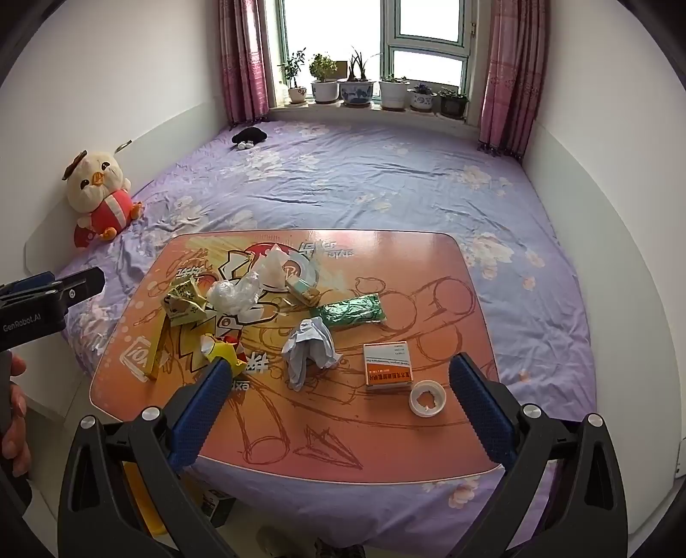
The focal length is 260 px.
What's the range from the camera to pixel (478, 101)? Tell me briefly. Roughly 46.7 in from the viewpoint.
Work out how far pixel (436, 127) is from the camera's viewpoint. Tell me briefly. 55.4 in.
what is distance of pixel (410, 395) to the camera
Answer in a sentence. The depth is 9.9 in.
Guess how far pixel (223, 487) is from the lens. Tell me briefly. Close to 14.7 in.
So how far away from us is pixel (408, 289) in this picture? Tell me briefly. Roughly 14.1 in.
Work out how far pixel (357, 81) is from the camera's viewpoint. Answer in a sentence. It's 52.6 in away.
What is the depth value of pixel (212, 180)? Tell me briefly. Somewhere near 45.4 in.
